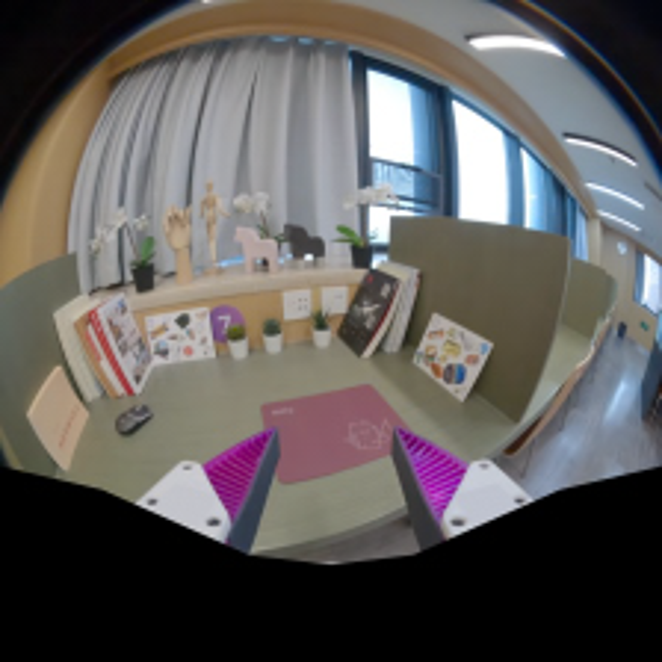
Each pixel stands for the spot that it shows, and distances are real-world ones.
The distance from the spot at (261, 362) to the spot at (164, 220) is 51 cm.
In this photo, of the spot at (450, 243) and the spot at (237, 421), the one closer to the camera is the spot at (237, 421).
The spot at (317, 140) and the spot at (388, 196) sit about 53 cm from each other.
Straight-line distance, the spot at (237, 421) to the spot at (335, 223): 94 cm.
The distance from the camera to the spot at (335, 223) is 111 cm.
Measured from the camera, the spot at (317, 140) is 91 cm away.
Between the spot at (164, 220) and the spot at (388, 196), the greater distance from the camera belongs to the spot at (388, 196).
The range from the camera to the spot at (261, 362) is 70 cm.
